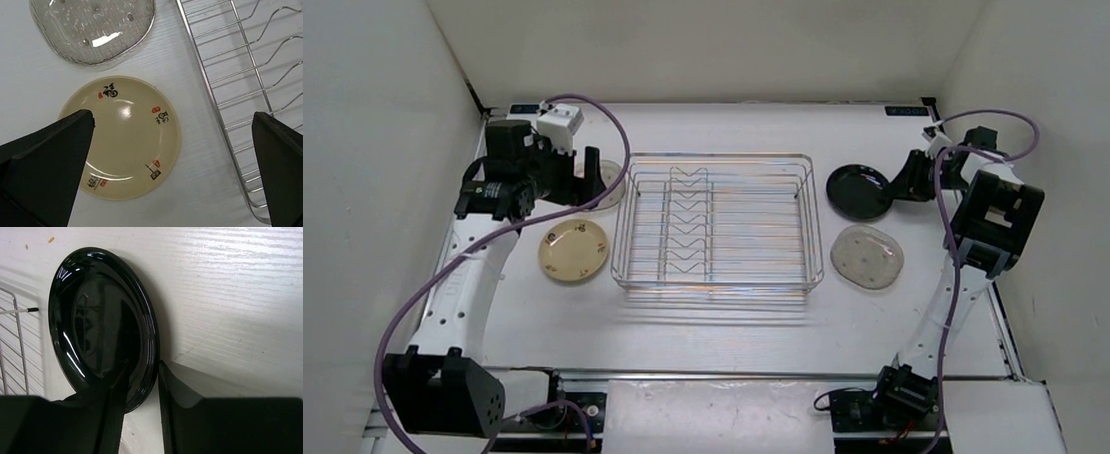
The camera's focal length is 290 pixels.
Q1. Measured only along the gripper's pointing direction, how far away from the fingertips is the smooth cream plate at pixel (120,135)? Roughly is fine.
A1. 10 centimeters from the fingertips.

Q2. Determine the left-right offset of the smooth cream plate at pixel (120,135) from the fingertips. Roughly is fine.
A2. 7 centimeters to the left or so.

